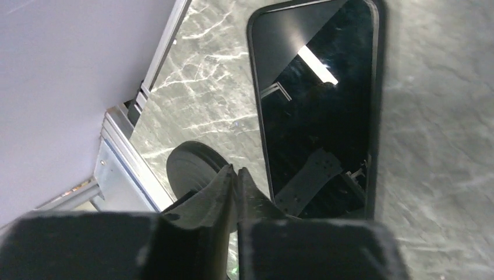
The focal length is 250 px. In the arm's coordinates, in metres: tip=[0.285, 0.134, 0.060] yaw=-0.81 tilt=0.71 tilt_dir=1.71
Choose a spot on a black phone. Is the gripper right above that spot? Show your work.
Black phone: at (317, 105)
Where the gripper would land: (272, 142)
Gap right in the image ~ 0.029 m
Gap up in the image ~ 0.035 m
Image right, in the arm's axes = (cos(yaw), sin(yaw)) = (cos(-0.81), sin(-0.81)) = (0.689, -0.724)
Image up, in the arm's axes = (-sin(yaw), cos(yaw)) = (0.724, 0.689)
Move = gap right * image right + gap up * image up = 0.029 * (0.689, -0.724) + 0.035 * (0.724, 0.689) = (0.045, 0.003) m
Goal = tip + move = (0.285, 0.134) + (0.045, 0.003) = (0.330, 0.137) m
Length of the move = sqrt(0.045**2 + 0.003**2) = 0.045 m
Lined up (within 0.02 m)? 0.045 >= 0.02, so no
